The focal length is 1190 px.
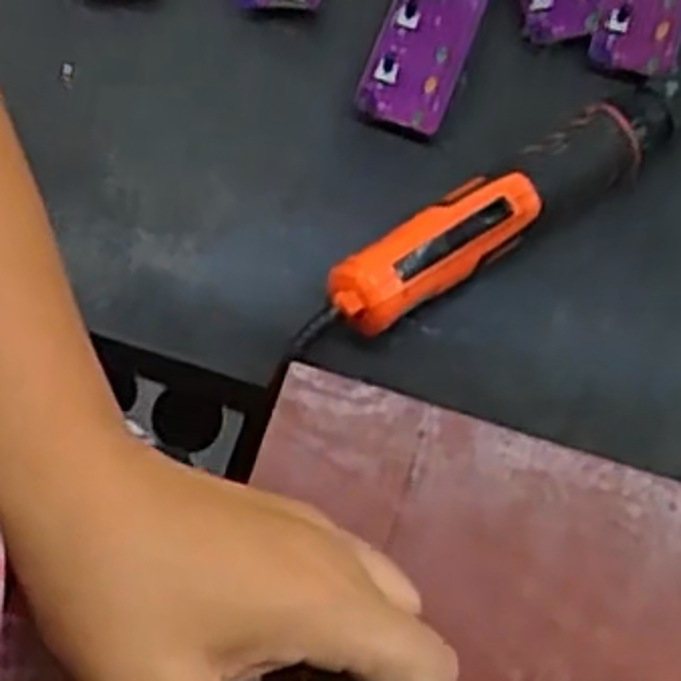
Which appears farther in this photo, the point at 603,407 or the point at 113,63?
the point at 113,63

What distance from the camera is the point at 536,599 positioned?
0.55 m

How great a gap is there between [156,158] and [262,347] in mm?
135

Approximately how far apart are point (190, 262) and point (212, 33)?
0.456 ft

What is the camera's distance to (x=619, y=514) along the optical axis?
1.821ft

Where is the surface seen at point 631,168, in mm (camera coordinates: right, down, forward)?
(151, -89, 620)

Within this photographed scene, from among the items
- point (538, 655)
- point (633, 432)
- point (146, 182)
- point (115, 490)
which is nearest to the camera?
point (115, 490)

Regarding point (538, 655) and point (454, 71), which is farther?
point (454, 71)

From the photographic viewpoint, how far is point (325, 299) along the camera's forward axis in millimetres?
620

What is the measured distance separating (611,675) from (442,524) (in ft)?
0.34

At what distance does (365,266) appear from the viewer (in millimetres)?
590

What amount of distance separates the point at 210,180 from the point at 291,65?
0.08m

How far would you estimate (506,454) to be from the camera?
0.56 metres

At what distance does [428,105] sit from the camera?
0.65 metres

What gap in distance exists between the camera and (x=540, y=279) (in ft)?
2.06

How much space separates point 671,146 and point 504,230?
10.9cm

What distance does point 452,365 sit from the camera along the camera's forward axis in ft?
2.06

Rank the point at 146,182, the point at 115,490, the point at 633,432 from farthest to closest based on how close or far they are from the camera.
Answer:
the point at 146,182 > the point at 633,432 > the point at 115,490

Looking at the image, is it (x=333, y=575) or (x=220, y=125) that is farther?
(x=220, y=125)

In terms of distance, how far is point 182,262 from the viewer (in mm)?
648

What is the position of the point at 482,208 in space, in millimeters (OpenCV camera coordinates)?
(71, -65, 592)

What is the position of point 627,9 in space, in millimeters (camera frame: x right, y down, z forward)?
(155, -179, 648)

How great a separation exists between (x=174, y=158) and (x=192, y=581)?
396 millimetres
